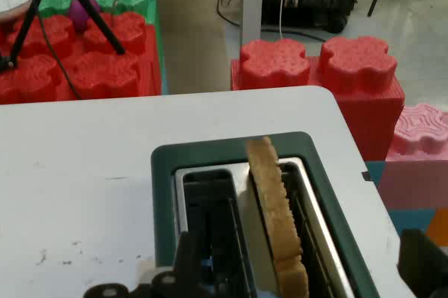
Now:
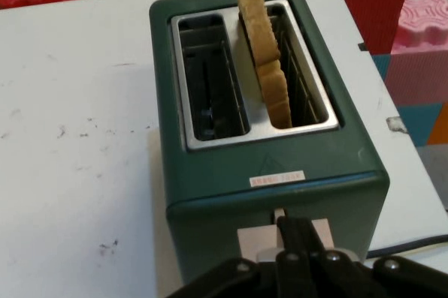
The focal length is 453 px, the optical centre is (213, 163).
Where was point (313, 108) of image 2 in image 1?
[334, 297]
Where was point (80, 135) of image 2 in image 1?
[63, 262]
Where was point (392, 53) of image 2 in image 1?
[387, 160]
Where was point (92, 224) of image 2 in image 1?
out of view
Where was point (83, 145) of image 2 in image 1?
[64, 275]
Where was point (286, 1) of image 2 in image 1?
[299, 159]
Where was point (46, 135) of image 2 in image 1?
[25, 260]
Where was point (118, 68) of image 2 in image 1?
[110, 182]
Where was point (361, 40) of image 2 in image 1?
[365, 168]
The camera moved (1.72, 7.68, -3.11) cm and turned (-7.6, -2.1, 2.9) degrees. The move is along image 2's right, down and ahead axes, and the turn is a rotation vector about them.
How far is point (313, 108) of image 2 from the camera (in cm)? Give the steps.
In image 1: (334, 297)
Lens distortion: small
Corrected for the turn = (334, 297) rotated by (7.6, 2.1, -2.9) degrees = (353, 228)
Parallax in y = 228 − 108 = 120 px
Pixels from centre = 228 − 163 = 65 px
Depth = (focal length × move down − pixels from centre × move ahead) / parallax = (453 × 7.68 − 65 × (-3.11)) / 120 = (3479.04 − (-202.15)) / 120 = 3681.19 / 120 = 30.7 cm
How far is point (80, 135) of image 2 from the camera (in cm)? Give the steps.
In image 1: (63, 262)
Lens distortion: small
Corrected for the turn = (63, 262) rotated by (7.6, 2.1, -2.9) degrees = (88, 207)
Parallax in y = 207 − 135 = 72 px
Pixels from centre = 207 − 163 = 44 px
Depth = (focal length × move down − pixels from centre × move ahead) / parallax = (453 × 7.68 − 44 × (-3.11)) / 72 = (3479.04 − (-136.84)) / 72 = 3615.88 / 72 = 50.2 cm
